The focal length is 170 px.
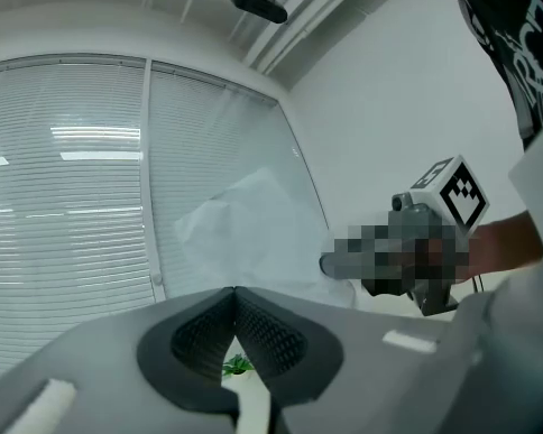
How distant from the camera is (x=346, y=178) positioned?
1217 mm

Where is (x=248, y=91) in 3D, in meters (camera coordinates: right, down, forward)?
(-0.144, -0.972, 1.109)

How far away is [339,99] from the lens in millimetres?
1195

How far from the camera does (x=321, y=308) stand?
0.086 metres

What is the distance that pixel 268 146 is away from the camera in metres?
1.052

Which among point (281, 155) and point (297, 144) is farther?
point (297, 144)

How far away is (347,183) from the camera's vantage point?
121.2 centimetres

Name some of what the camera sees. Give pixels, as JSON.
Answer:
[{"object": "sheet", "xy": [245, 225]}]

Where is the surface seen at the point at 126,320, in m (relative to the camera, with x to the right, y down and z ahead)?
(-0.064, 0.050, 0.054)

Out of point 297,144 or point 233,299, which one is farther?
point 297,144

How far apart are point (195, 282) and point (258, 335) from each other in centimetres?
56.4

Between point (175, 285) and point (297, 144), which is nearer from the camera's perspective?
point (175, 285)

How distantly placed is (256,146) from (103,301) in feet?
3.375

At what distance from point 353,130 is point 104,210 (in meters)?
1.523

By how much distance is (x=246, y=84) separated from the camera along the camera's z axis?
42.27 inches

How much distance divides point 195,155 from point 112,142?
35.6 cm

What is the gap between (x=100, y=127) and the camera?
1.312 feet

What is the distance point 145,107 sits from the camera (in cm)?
54.5
